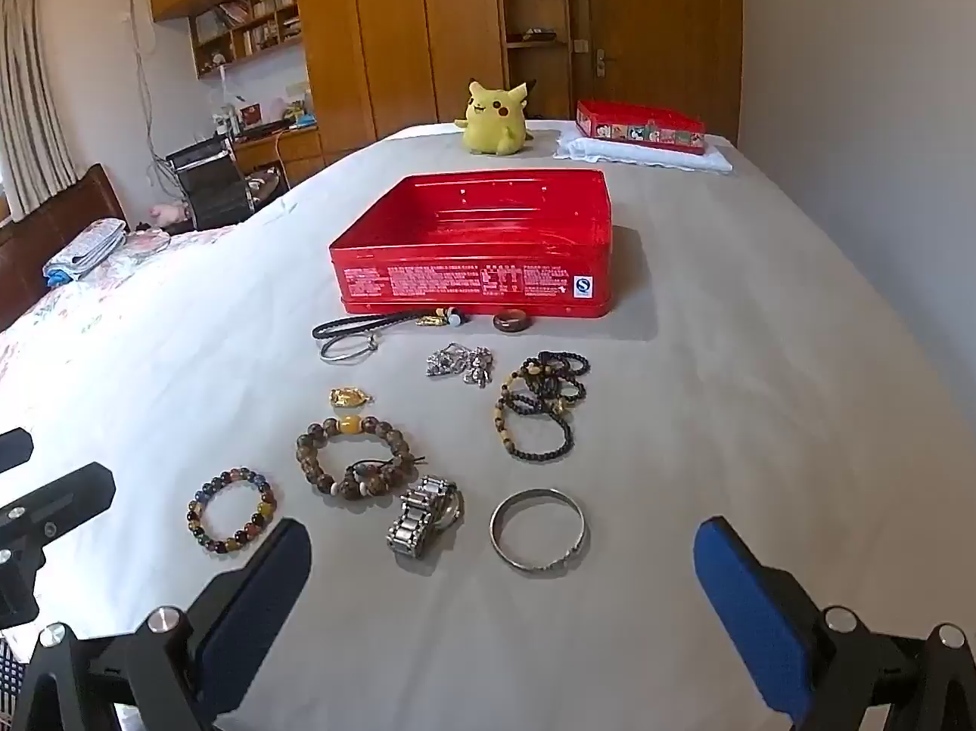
Query: How long would a straight line from the red tin tray at <545, 221> to the watch at <436, 498> be? Report lengths in cm.
Result: 41.2 centimetres
Query: Ranking the red tin tray at <545, 221> and the watch by distance from the camera, which comes out farther?
Result: the red tin tray
Query: For a 6.4 centimetres opening, is the watch narrow enough?
Result: yes
